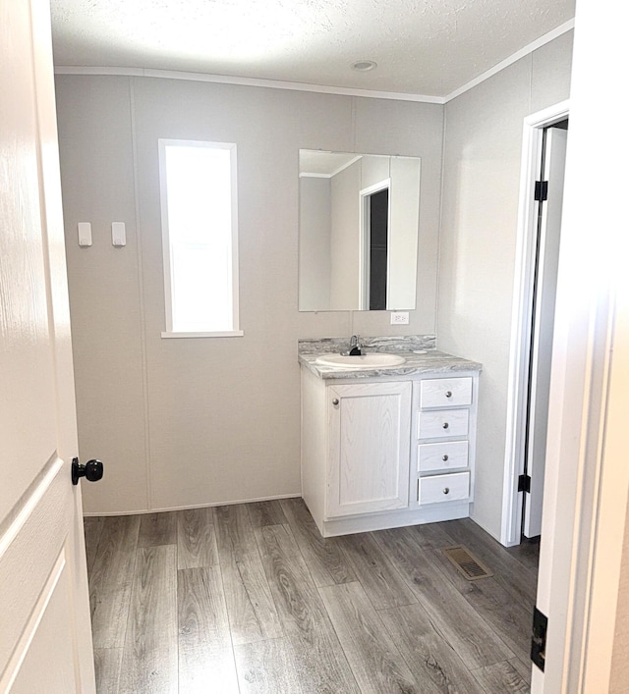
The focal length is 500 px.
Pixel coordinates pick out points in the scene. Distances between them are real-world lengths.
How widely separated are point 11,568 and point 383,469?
88.4 inches

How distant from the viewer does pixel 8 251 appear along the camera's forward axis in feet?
2.24

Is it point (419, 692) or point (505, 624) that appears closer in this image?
point (419, 692)

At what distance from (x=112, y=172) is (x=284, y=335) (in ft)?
4.27

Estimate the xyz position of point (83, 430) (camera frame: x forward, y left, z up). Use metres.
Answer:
(2.86, 1.31, -0.47)

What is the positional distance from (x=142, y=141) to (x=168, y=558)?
2191mm

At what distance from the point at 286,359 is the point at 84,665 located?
211 centimetres

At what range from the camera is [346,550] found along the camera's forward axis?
2609 mm

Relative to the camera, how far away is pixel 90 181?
2.70m

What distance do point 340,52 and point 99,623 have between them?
9.11 feet

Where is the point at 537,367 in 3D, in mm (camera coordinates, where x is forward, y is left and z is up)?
(2568, -1134, -105)

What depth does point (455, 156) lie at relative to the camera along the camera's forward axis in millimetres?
3010

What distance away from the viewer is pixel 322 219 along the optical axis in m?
3.02

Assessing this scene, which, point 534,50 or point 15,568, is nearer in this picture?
point 15,568

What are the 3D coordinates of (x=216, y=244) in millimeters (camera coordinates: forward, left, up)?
(2979, 578, 604)

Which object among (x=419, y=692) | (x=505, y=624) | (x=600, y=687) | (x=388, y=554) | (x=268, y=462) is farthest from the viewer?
(x=268, y=462)

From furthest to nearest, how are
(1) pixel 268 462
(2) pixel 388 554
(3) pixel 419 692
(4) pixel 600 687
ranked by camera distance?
(1) pixel 268 462 > (2) pixel 388 554 > (3) pixel 419 692 > (4) pixel 600 687

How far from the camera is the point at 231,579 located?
7.72 feet

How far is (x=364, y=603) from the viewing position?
7.17ft

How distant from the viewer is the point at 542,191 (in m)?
2.46

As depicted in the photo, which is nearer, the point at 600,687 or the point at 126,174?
the point at 600,687

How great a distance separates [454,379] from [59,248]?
7.35 ft

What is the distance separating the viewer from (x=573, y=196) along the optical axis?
1.97 feet
